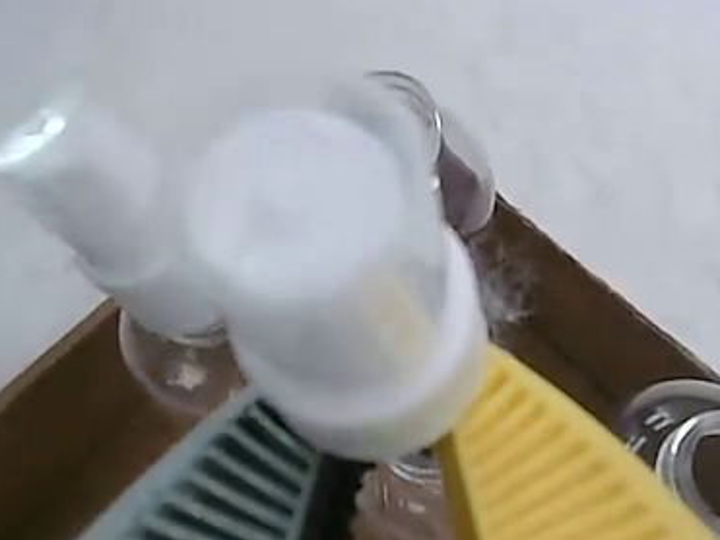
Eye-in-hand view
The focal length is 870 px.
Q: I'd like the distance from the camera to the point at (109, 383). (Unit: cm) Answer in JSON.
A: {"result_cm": 25.4}
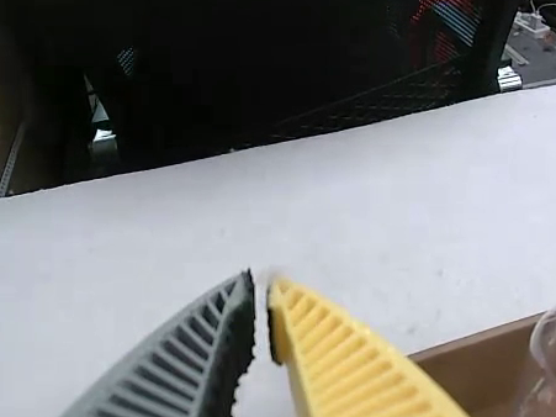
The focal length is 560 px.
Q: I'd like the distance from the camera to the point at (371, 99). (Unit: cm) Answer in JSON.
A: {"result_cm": 68.6}
